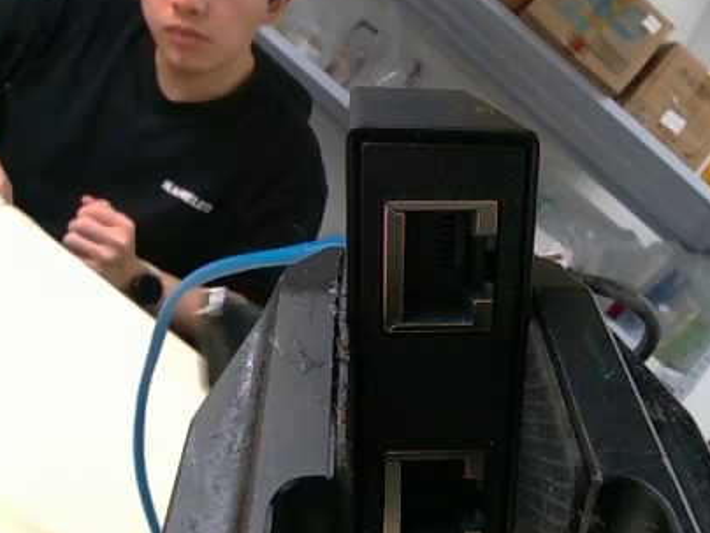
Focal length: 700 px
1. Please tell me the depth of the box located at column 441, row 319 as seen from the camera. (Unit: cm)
About 7.6 centimetres from the camera.
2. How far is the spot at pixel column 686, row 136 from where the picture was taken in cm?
Depth: 150.7 centimetres.
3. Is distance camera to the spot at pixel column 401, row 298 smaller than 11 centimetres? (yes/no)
yes
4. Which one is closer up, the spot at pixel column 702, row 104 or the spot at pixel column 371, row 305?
The spot at pixel column 371, row 305 sits closer.
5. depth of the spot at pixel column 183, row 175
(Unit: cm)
About 93.0 centimetres.
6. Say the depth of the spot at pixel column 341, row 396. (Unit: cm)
Close to 6.6 centimetres.
